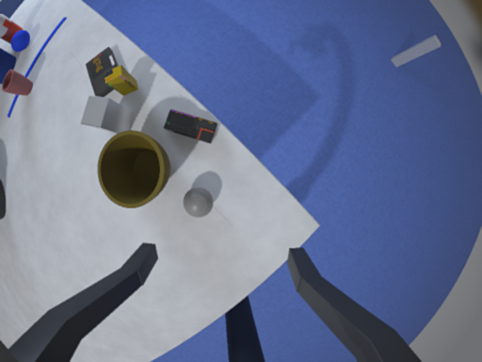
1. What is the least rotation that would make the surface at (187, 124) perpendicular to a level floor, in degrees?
90
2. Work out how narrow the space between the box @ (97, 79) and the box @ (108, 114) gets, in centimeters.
3
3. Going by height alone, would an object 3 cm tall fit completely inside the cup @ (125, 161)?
yep
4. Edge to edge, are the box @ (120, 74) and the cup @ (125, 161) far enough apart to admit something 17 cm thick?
nope
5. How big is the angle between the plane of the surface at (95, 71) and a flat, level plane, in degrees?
0
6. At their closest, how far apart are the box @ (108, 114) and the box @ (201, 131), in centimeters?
6
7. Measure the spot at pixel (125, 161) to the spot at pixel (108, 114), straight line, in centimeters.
7
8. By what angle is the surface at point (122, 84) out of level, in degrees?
90
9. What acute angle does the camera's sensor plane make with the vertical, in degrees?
82
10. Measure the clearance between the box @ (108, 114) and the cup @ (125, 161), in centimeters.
2
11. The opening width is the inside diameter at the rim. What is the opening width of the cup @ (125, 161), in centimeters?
7
